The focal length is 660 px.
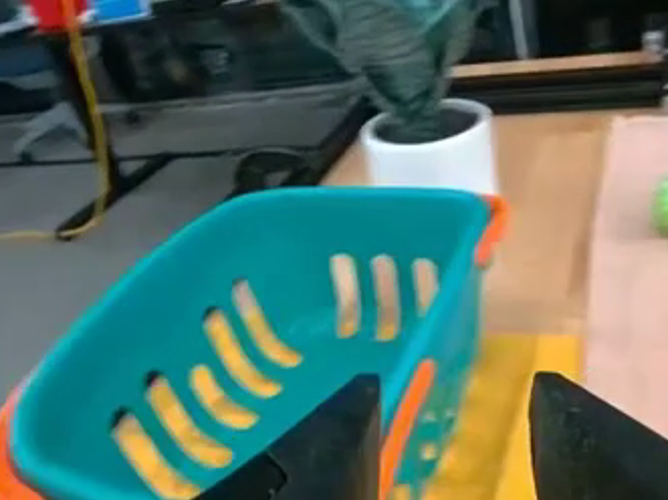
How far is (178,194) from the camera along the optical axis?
288.5 centimetres

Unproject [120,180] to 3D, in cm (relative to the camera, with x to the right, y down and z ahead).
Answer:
(-98.7, -31.8, 318.0)

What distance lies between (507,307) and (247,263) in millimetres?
159

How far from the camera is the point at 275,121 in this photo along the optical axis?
11.197 feet

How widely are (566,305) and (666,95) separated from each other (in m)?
0.311

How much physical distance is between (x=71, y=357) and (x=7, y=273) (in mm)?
2569

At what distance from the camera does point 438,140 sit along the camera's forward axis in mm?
497

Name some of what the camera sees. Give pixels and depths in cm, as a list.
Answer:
- tupperware [253, 373]: 38.0 cm

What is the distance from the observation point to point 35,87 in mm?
3931

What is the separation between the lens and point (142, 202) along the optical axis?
9.446ft

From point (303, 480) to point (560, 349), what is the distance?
1.023 ft

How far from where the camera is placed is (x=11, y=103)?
13.258ft

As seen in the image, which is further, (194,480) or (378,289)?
(378,289)

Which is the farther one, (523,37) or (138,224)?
(138,224)

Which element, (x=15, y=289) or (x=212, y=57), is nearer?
(x=15, y=289)

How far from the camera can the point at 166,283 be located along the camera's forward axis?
33.6 cm

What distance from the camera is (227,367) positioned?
14.56 inches

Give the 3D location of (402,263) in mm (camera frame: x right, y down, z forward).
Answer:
(41, 8, 380)
